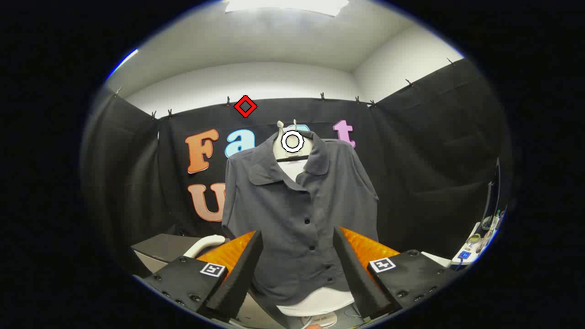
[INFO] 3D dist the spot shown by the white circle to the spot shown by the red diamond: 84.2 cm.
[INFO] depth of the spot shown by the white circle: 45.5 cm.
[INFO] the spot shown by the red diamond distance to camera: 103.1 cm.
